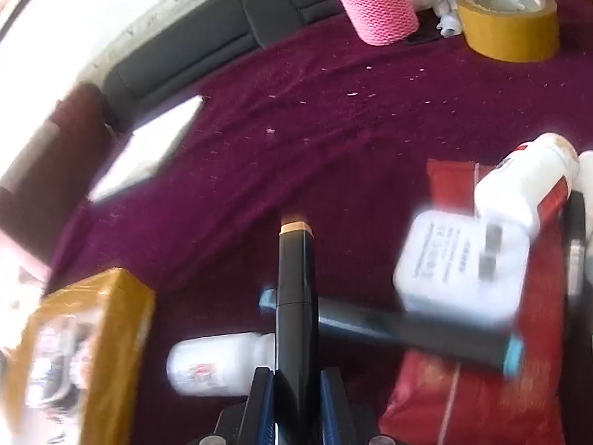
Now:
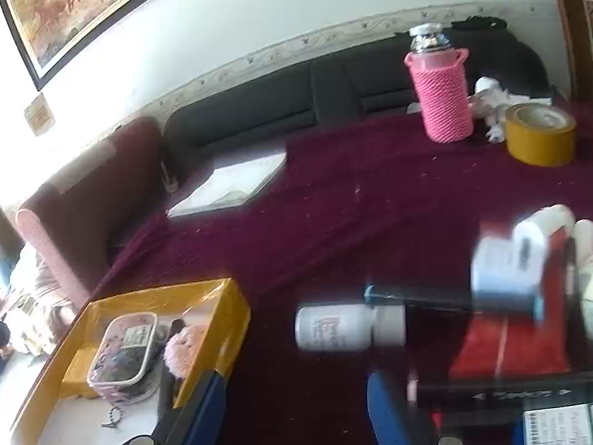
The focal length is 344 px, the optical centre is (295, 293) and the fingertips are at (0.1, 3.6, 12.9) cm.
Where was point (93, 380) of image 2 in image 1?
[30, 399]
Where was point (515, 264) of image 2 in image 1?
[475, 274]
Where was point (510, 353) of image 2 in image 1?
[462, 418]
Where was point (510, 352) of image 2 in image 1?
[462, 417]
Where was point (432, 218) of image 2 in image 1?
[359, 162]
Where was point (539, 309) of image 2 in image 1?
[514, 360]
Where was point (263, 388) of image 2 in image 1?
[161, 433]
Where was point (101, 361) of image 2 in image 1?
[36, 376]
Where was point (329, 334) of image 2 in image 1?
[205, 385]
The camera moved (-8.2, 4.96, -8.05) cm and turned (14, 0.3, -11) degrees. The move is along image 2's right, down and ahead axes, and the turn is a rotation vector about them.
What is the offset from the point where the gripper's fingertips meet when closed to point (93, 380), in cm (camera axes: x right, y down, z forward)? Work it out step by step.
Match in image 1: (30, 399)
Lens distortion: too large to triangulate
Depth by eye ≈ 27.1 cm
Right of the camera ≈ -18.7 cm
Down from the camera ≈ 8.0 cm
From the fingertips = (right, down, depth) − fingertips = (-18.7, 8.0, 27.1) − (0.1, 3.6, 12.9) = (-18.8, 4.4, 14.2) cm
Between the fingers? no
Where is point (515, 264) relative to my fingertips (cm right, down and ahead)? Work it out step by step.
Match in image 1: (475, 274)
Lens distortion: significant, but it mostly cancels in the depth
With the camera's turn undone = (475, 274) rotated by (-14, -0.3, 11) degrees = (470, 394)
Disparity in y = 394 − 264 = 130 px
Pixels from centre = 394 − 293 = 101 px
Depth = (focal length × move down − pixels from centre × move ahead) ÷ disparity = (344 × 4.96 − 101 × (-8.05)) ÷ 130 = (1706.24 − (-813.05)) ÷ 130 = 2519.29 ÷ 130 = 19.4 cm
Right of the camera ≈ 14.6 cm
Down from the camera ≈ -1.9 cm
From the fingertips = (right, down, depth) − fingertips = (14.6, -1.9, 19.4) − (0.1, 3.6, 12.9) = (14.5, -5.5, 6.5) cm
Between the fingers? no
